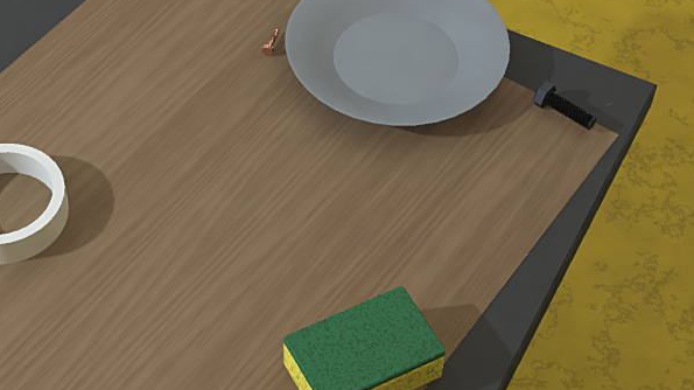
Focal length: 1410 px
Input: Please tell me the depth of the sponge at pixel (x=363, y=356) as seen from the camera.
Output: Roughly 921 millimeters.
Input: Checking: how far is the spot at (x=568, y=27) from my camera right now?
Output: Roughly 2033 millimeters.
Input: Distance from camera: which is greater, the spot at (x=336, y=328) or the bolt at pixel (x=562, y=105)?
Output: The bolt at pixel (x=562, y=105).
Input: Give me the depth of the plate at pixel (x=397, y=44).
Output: Roughly 1137 millimeters.
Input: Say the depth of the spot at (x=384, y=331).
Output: Roughly 934 millimeters.
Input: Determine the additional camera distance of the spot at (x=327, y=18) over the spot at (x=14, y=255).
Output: Roughly 152 millimeters.
